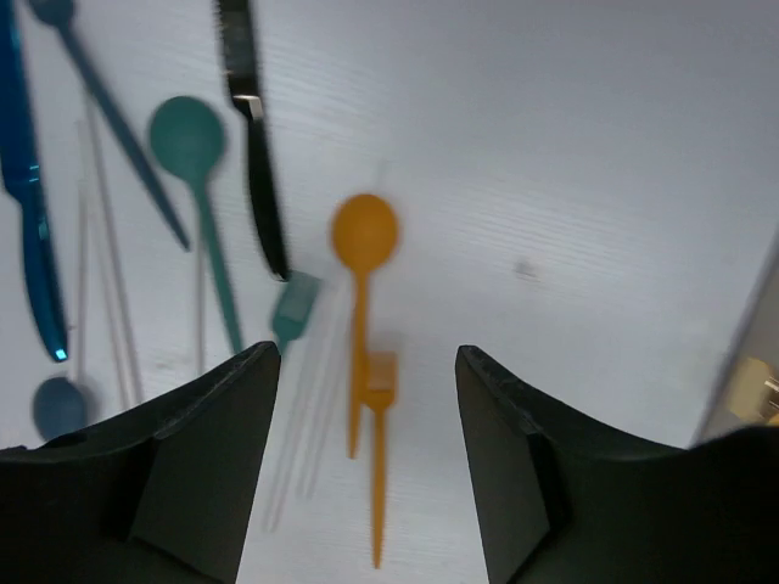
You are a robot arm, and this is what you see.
<question>To push the orange spoon at pixel (366, 222) toward the black serrated knife at pixel (236, 23), which side of the orange spoon at pixel (366, 222) does my hand go on, left or right, from the camera's view?</question>
<answer>Right.</answer>
<question>In Hebrew reading order, which of the black serrated knife at pixel (236, 23) or the orange spoon at pixel (366, 222) would be read first?</question>
<answer>The orange spoon.</answer>
